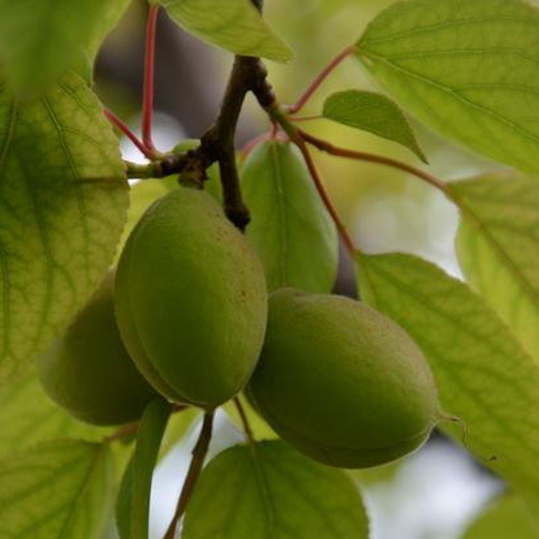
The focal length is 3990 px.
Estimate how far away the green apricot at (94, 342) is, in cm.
66.2
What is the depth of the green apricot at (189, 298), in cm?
63.2
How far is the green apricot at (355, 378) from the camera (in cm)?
64.3
